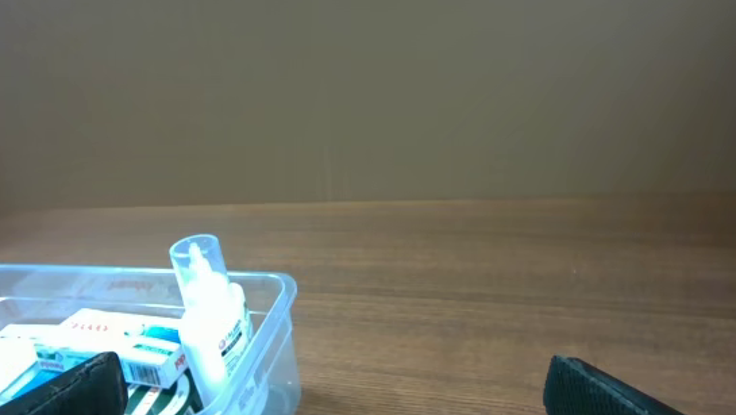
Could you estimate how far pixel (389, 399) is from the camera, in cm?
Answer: 32.0 cm
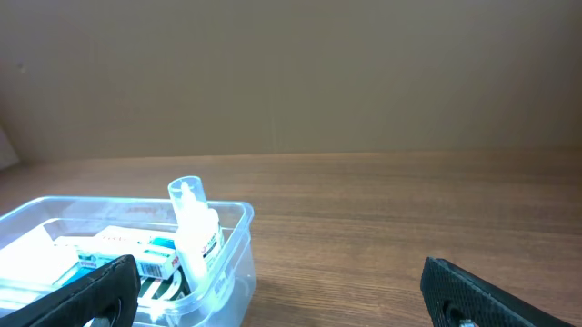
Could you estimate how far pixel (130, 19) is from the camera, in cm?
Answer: 59.7 cm
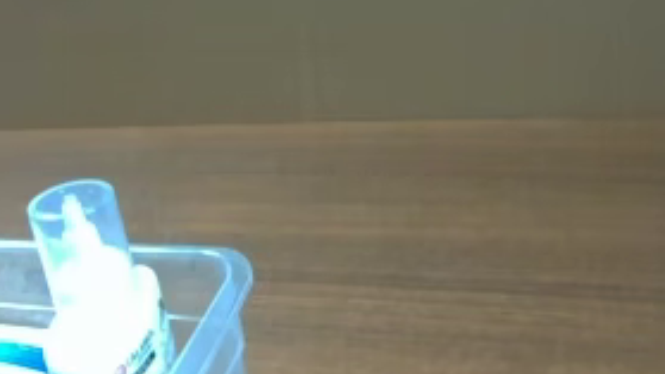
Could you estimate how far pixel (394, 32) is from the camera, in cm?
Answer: 60.3 cm
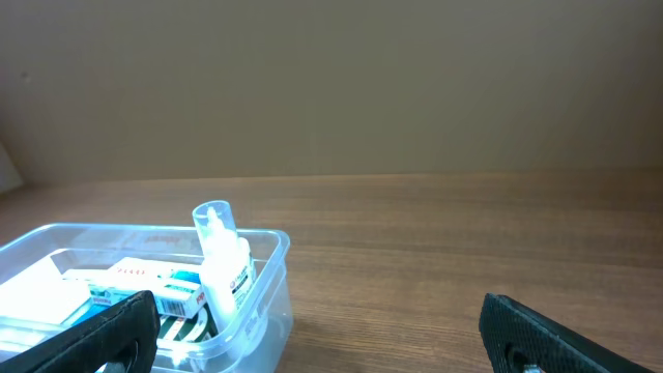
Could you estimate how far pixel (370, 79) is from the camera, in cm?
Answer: 55.5 cm
